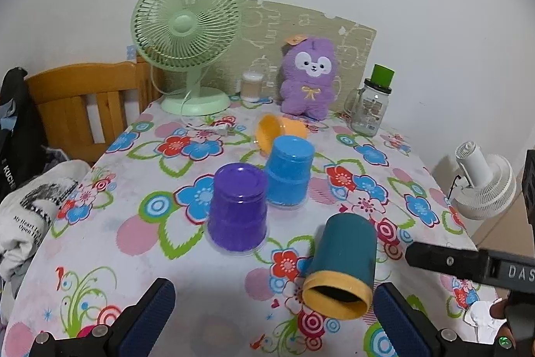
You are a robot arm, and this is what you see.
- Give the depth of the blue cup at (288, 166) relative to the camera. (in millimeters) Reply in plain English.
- The blue cup at (288, 166) has a depth from the camera of 279 mm.
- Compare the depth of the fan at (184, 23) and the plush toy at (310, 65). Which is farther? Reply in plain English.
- Looking at the fan at (184, 23) and the plush toy at (310, 65), the one further back is the plush toy.
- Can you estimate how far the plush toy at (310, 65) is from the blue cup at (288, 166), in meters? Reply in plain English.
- The segment joining the blue cup at (288, 166) and the plush toy at (310, 65) has a length of 0.375 m.
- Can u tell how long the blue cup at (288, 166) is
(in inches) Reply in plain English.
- The object referred to as the blue cup at (288, 166) is roughly 3.6 in long.
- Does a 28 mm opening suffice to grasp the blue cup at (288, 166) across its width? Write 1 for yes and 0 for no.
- 0
